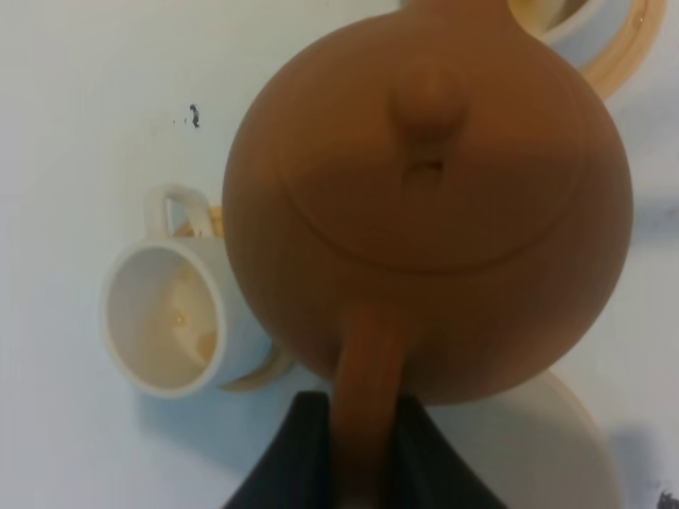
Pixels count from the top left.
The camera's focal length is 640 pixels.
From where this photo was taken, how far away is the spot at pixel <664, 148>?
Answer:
18.7 centimetres
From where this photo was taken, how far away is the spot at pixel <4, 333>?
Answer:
32.2 centimetres
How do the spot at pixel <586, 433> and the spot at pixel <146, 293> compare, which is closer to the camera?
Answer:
the spot at pixel <586, 433>
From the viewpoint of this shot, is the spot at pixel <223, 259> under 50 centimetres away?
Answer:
yes
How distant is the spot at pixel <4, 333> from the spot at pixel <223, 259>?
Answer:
16.5 centimetres
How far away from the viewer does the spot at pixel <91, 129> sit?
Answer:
28.9 centimetres
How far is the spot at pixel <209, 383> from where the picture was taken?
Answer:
21.9 centimetres
